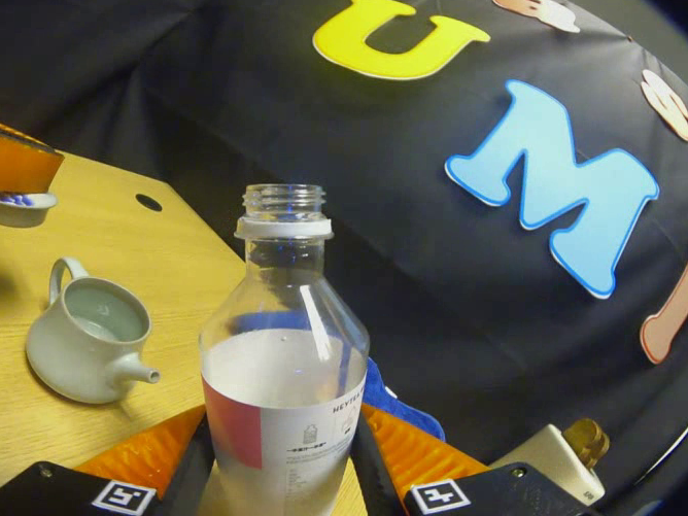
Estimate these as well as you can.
The estimated depth of the teapot lid located at column 10, row 207 from the camera is 11.1 cm.
Pixel column 518, row 149 sits 48.8 cm from the camera.
The camera is separated from pixel column 253, row 27 by 63.0 cm.
By my estimate, pixel column 6, row 300 is 15.0 cm from the camera.
